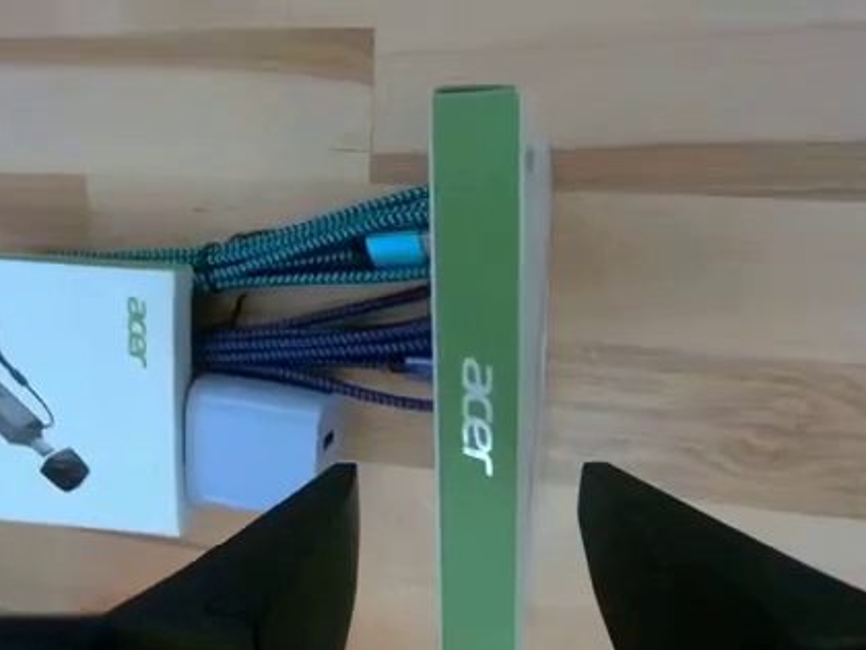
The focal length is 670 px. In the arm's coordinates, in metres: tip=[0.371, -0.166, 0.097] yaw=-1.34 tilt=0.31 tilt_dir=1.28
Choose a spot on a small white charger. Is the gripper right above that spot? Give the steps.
Small white charger: at (248, 442)
Spot straight below the gripper: (497, 456)
Offset right in the picture ≈ -0.088 m
Offset up in the picture ≈ -0.020 m, after correcting for the viewing angle (in raw pixels, the point is above the landing spot)
Picture right, in the arm's axes = (cos(yaw), sin(yaw)) = (cos(-1.34), sin(-1.34)) = (0.229, -0.973)
Picture up, in the arm's axes = (-sin(yaw), cos(yaw)) = (0.973, 0.229)
Move = offset right · picture right + offset up · picture up = -0.088 · (0.229, -0.973) + (-0.020) · (0.973, 0.229) = (-0.040, 0.081) m
Goal = tip + move = (0.371, -0.166) + (-0.040, 0.081) = (0.331, -0.085) m
Length of the move = √((-0.040)² + 0.081²) = 0.090 m
Lined up (within 0.02 m)? 0.090 ≥ 0.02, so no
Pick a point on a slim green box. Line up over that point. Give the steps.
Slim green box: at (477, 372)
Spot straight below the gripper: (497, 456)
Offset right in the picture ≈ -0.004 m
Offset up in the picture ≈ 0.016 m
Picture right, in the arm's axes = (cos(yaw), sin(yaw)) = (cos(-1.34), sin(-1.34)) = (0.229, -0.973)
Picture up, in the arm's axes = (-sin(yaw), cos(yaw)) = (0.973, 0.229)
Move = offset right · picture right + offset up · picture up = -0.004 · (0.229, -0.973) + 0.016 · (0.973, 0.229) = (0.015, 0.008) m
Goal = tip + move = (0.371, -0.166) + (0.015, 0.008) = (0.386, -0.158) m
Length of the move = √(0.015² + 0.008²) = 0.017 m
Lined up before the move (within 0.02 m)? 0.017 < 0.02, so yes
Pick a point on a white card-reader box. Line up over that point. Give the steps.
White card-reader box: at (1, 393)
Spot straight below the gripper: (497, 456)
Offset right in the picture ≈ -0.156 m
Offset up in the picture ≈ -0.002 m
Picture right, in the arm's axes = (cos(yaw), sin(yaw)) = (cos(-1.34), sin(-1.34)) = (0.229, -0.973)
Picture up, in the arm's axes = (-sin(yaw), cos(yaw)) = (0.973, 0.229)
Move = offset right · picture right + offset up · picture up = -0.156 · (0.229, -0.973) + (-0.002) · (0.973, 0.229) = (-0.038, 0.151) m
Goal = tip + move = (0.371, -0.166) + (-0.038, 0.151) = (0.333, -0.015) m
Length of the move = √((-0.038)² + 0.151²) = 0.156 m
Lined up before the move (within 0.02 m)? 0.156 ≥ 0.02, so no
